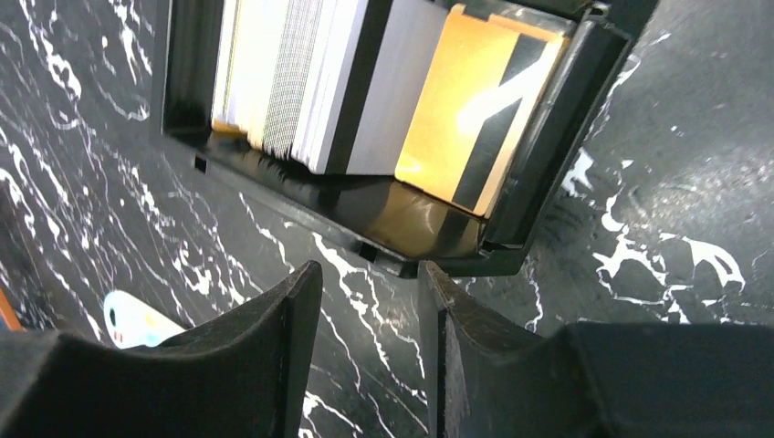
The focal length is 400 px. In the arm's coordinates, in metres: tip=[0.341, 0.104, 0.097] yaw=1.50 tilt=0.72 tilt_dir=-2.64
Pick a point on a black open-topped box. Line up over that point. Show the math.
Black open-topped box: at (374, 216)
Spot straight below the gripper: (376, 262)
Error right in the picture ≈ -0.011 m
Error up in the picture ≈ 0.012 m
Picture right, in the arm's axes = (cos(yaw), sin(yaw)) = (cos(1.50), sin(1.50)) = (0.071, 0.997)
Picture up, in the arm's axes = (-sin(yaw), cos(yaw)) = (-0.997, 0.071)
Move = error right * picture right + error up * picture up = -0.011 * (0.071, 0.997) + 0.012 * (-0.997, 0.071) = (-0.013, -0.010) m
Goal = tip + move = (0.341, 0.104) + (-0.013, -0.010) = (0.328, 0.094) m
Length of the move = sqrt((-0.013)^2 + (-0.010)^2) = 0.016 m
Lined up to begin with (within 0.02 m)? 0.016 < 0.02, so yes
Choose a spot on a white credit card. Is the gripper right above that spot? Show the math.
White credit card: at (138, 326)
Spot straight below the gripper: (376, 262)
Error right in the picture ≈ -0.292 m
Error up in the picture ≈ -0.140 m
Picture right, in the arm's axes = (cos(yaw), sin(yaw)) = (cos(1.50), sin(1.50)) = (0.071, 0.997)
Picture up, in the arm's axes = (-sin(yaw), cos(yaw)) = (-0.997, 0.071)
Move = error right * picture right + error up * picture up = -0.292 * (0.071, 0.997) + (-0.140) * (-0.997, 0.071) = (0.119, -0.301) m
Goal = tip + move = (0.341, 0.104) + (0.119, -0.301) = (0.460, -0.197) m
Length of the move = sqrt(0.119^2 + (-0.301)^2) = 0.324 m
Lined up (within 0.02 m)? 0.324 >= 0.02, so no
